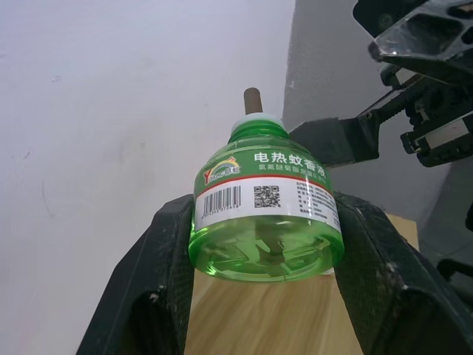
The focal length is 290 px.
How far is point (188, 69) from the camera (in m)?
0.332
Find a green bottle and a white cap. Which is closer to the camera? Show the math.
Green bottle: at (267, 225), depth ≈ 6.8 cm
White cap: at (256, 116), depth ≈ 10.2 cm
Depths: 6.8 < 10.2
Answer: green bottle
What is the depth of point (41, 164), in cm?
20.1
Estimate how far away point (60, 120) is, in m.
0.207
